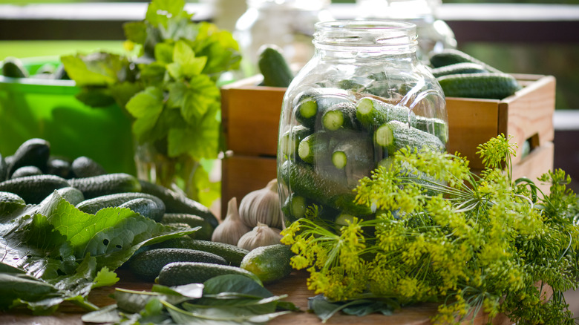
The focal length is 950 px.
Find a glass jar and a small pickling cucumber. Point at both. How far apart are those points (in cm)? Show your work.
Glass jar: pixel (354, 113), depth: about 88.5 cm
Small pickling cucumber: pixel (197, 273), depth: about 87.4 cm
Offset in the image plane: about 20.6 cm
Depth offset = 88.5 - 87.4 = 1.1 cm
Distance = sqrt(offset in the image plane^2 + depth offset^2) = sqrt(20.6^2 + 1.1^2) = 20.6 cm
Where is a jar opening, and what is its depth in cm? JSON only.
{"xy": [366, 33], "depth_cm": 90.3}
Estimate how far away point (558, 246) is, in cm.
88.4
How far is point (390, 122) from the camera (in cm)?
88.2
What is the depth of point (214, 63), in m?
1.199
